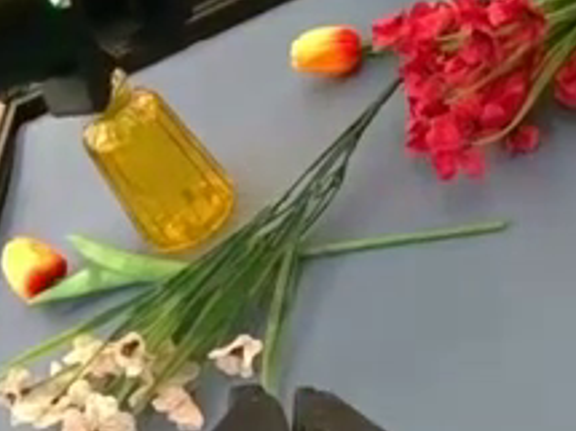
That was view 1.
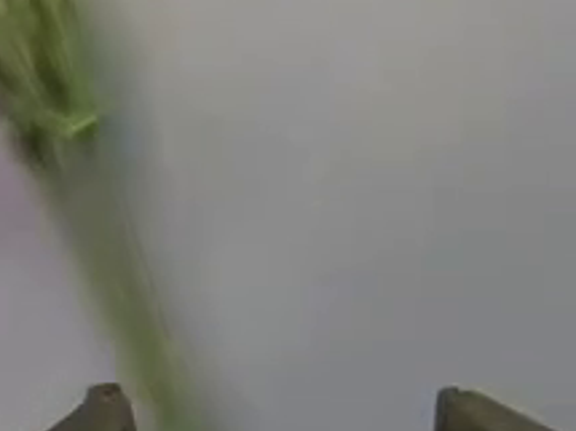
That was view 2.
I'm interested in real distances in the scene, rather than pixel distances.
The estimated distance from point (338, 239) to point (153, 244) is 4 cm.
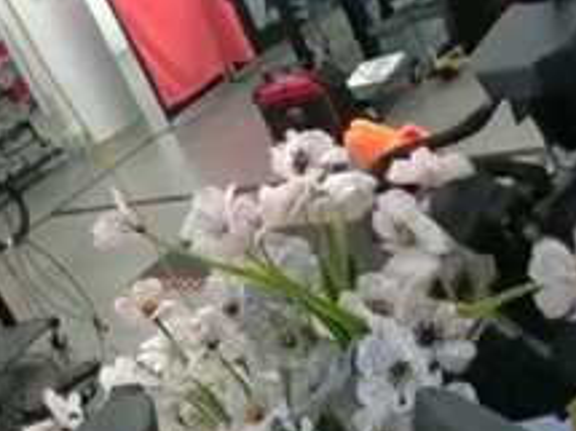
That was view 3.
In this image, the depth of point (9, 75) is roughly 549 cm.
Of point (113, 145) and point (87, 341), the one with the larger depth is point (113, 145).
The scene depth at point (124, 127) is 589 cm.
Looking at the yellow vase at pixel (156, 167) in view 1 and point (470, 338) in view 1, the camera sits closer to point (470, 338) in view 1.
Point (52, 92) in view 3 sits 560 cm from the camera.
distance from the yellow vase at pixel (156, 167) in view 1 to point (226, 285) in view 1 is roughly 9 cm
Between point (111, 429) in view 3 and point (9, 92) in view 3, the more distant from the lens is point (9, 92) in view 3.
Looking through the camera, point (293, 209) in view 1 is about 49 cm away.
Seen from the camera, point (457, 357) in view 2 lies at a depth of 14 cm.
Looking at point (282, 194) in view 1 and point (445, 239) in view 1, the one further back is point (282, 194) in view 1.
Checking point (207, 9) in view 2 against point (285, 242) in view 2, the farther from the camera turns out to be point (207, 9) in view 2.
